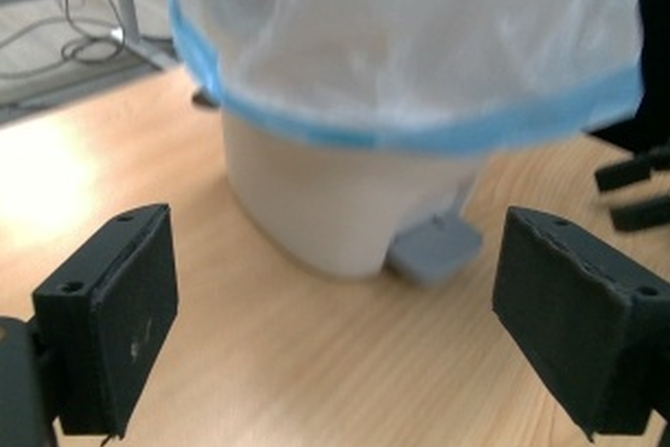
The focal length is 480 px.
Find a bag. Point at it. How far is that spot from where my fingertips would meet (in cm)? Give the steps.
Where the fingertips would meet: at (348, 251), depth ≈ 11.2 cm
Bag: at (458, 69), depth ≈ 20.8 cm
Ahead = object depth - fingertip depth = 20.8 - 11.2 = 9.6 cm
Right of the fingertips ≈ 5.7 cm
Down from the fingertips ≈ -7.9 cm
Distance = √(ahead² + right² + down²) = √(9.6² + 5.7² + (-7.9)²) = 13.7 cm
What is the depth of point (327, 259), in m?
0.324
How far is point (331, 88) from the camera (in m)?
0.213
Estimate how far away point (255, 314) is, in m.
0.310
